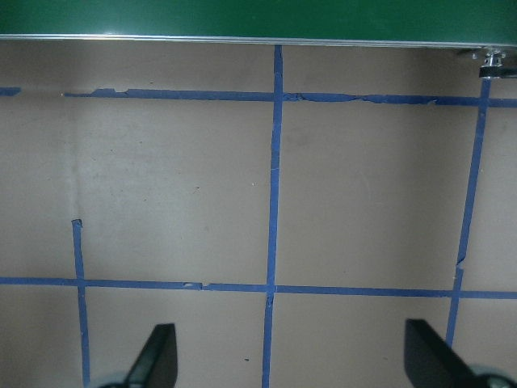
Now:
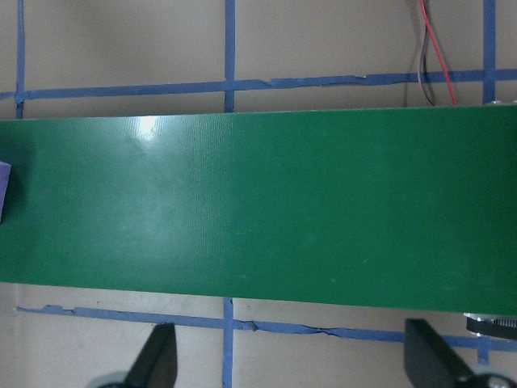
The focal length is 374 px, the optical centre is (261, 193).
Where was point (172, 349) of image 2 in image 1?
on the gripper
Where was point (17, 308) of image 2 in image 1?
[65, 94]
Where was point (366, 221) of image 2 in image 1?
out of view
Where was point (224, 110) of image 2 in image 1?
out of view
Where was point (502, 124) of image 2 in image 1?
out of view
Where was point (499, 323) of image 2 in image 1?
[507, 65]
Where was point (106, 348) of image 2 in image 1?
[161, 127]
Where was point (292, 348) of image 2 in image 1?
[334, 115]
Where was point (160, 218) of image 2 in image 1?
out of view
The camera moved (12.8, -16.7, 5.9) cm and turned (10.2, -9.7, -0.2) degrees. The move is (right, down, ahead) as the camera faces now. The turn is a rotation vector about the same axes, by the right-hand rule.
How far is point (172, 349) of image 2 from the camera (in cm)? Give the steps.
Same point in image 1: it moves with the camera, so can't triangulate
Estimated depth ≈ 14.0 cm
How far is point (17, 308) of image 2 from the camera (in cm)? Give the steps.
Same point in image 1: (65, 94)
Lens distortion: small
Corrected for the turn = (65, 94) rotated by (-10.2, 9.7, 0.2) degrees = (144, 167)
Shift in y = 167 − 308 = -141 px
Pixels from centre = 167 − 193 = -26 px
Depth = (focal length × move down − pixels from centre × move ahead) / shift = (374 × (-16.7) − (-26) × 5.9) / (-141) = (-6245.8 − (-153.4)) / (-141) = -6092.4 / (-141) = 43.2 cm
